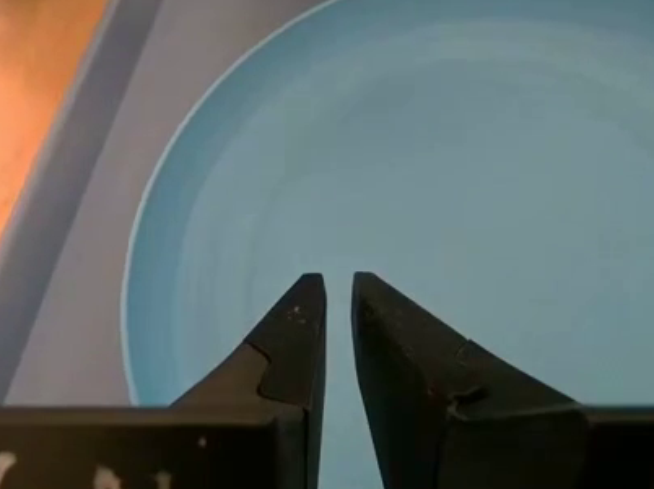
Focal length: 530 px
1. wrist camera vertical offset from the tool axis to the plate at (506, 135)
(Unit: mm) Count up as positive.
12
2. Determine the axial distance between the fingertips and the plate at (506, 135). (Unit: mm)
117
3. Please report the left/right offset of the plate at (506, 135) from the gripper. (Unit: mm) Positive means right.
78
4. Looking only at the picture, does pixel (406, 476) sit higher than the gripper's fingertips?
no
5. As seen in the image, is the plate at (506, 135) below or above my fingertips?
above
